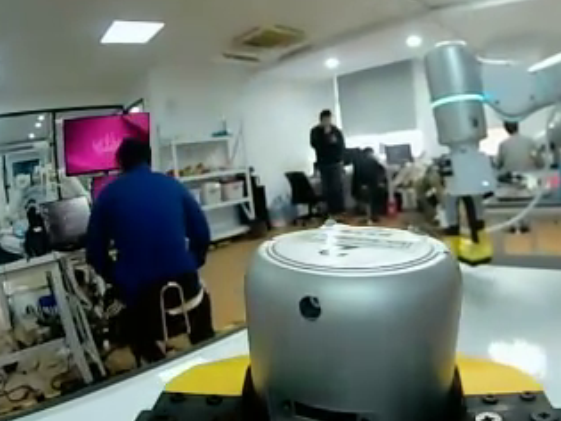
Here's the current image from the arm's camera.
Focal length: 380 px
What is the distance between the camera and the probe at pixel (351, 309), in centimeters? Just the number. 6.9
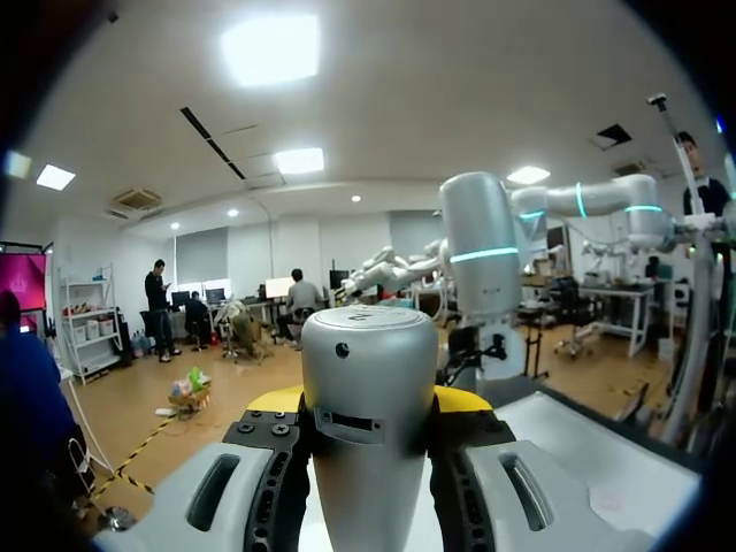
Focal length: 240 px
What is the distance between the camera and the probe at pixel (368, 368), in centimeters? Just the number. 7.0
